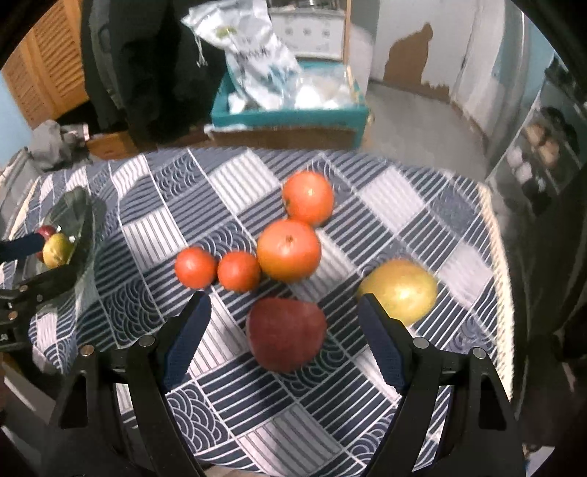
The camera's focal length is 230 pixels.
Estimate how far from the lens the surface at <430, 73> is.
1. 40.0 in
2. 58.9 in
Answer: 1
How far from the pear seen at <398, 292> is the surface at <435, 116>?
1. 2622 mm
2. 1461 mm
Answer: 2
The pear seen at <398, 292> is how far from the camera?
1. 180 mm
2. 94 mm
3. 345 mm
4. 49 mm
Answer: 1
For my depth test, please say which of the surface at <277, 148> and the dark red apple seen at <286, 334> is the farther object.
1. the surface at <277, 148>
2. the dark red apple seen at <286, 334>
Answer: 1
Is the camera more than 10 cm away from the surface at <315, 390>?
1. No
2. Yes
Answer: 2
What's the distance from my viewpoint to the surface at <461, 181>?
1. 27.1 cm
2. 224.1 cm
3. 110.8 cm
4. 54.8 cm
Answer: 1
